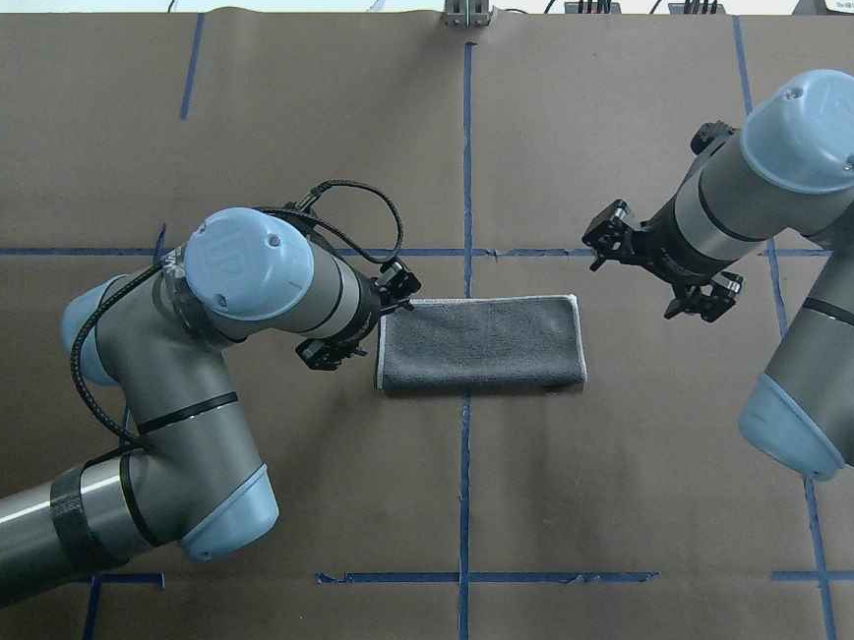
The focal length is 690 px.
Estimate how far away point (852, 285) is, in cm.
45.6
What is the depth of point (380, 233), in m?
0.905
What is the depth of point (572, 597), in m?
0.751
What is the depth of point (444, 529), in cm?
77.3
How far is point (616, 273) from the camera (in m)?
0.892
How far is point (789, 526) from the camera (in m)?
0.780
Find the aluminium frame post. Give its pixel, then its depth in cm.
(466, 3), 99.2 cm
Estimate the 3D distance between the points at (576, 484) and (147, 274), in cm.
50.5
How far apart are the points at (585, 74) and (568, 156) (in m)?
0.148
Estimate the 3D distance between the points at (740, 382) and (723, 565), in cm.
21.6
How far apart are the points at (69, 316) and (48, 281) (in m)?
0.451
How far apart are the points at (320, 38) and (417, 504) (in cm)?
69.5
